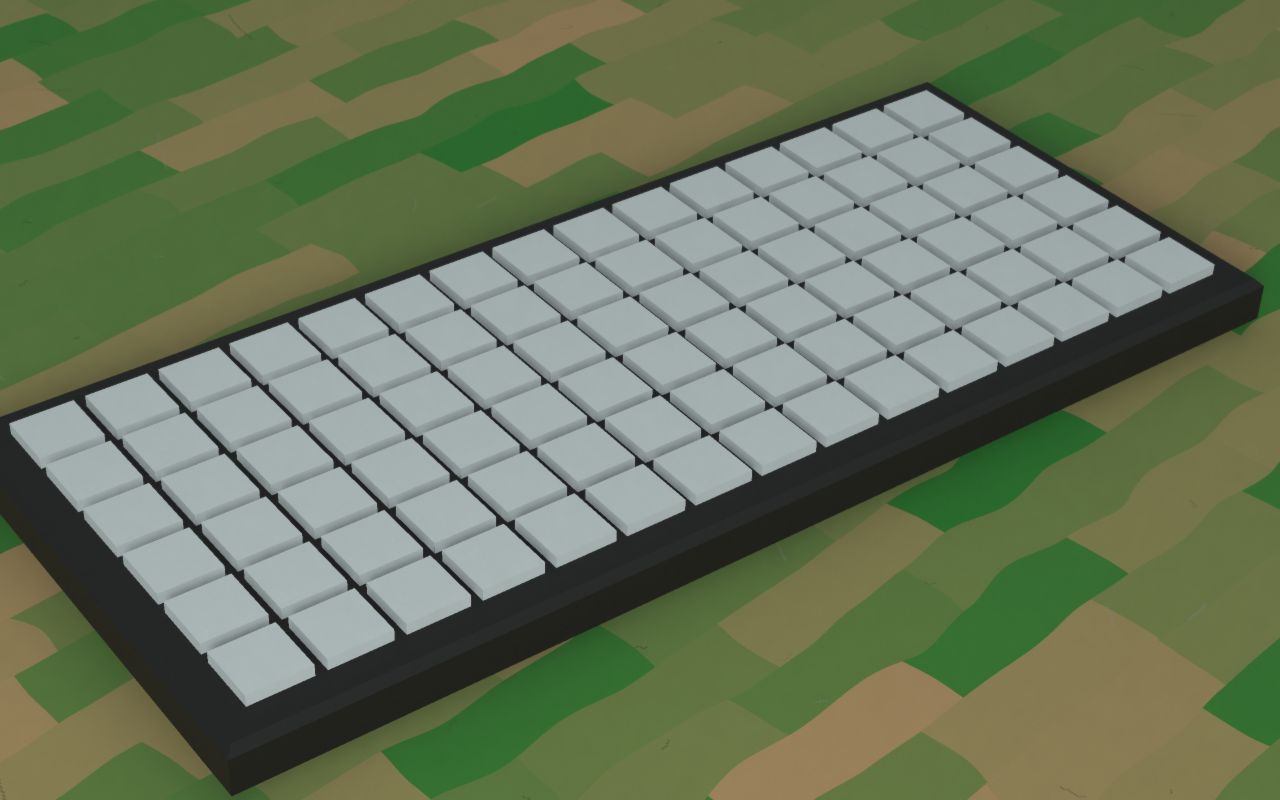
distance camera the point at (1236,21) -> 774mm
Camera distance of the keyboard seen at (583,417)? -> 567mm
Can you tell how far the point at (434,583) is from the camera? -> 518mm
Estimate how far from the lens the point at (170,252) is. -> 651mm
how far apart the point at (202,197) and the keyboard seen at (583,417) -> 163mm
quick check: the point at (202,197) or the point at (585,520) closer to cam? -> the point at (585,520)
distance camera the point at (549,315) -> 600mm
